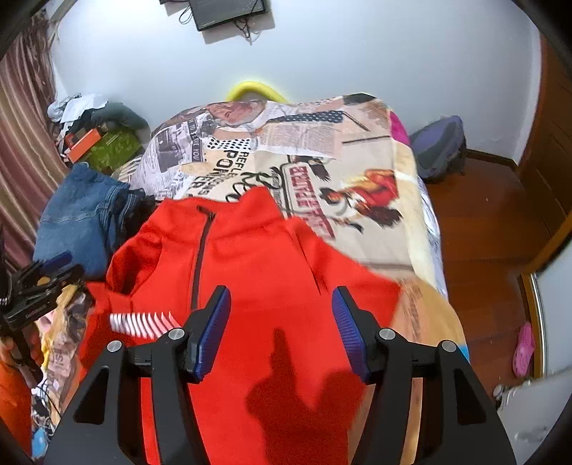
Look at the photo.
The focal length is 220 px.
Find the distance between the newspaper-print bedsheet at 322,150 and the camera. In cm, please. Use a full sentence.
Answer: The range from the camera to the newspaper-print bedsheet at 322,150 is 48.7 cm.
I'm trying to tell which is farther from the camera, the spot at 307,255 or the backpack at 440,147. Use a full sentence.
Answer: Comparing the backpack at 440,147 and the spot at 307,255, the more distant object is the backpack at 440,147.
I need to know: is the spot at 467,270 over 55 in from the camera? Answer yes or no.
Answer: No
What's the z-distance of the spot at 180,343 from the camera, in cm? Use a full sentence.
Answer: Looking through the camera, the spot at 180,343 is about 6.8 cm away.
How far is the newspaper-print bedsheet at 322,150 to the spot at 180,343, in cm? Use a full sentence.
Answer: The newspaper-print bedsheet at 322,150 and the spot at 180,343 sit about 50.4 cm from each other.
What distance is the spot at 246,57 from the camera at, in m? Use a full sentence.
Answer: Seen from the camera, the spot at 246,57 lies at a depth of 0.946 m.
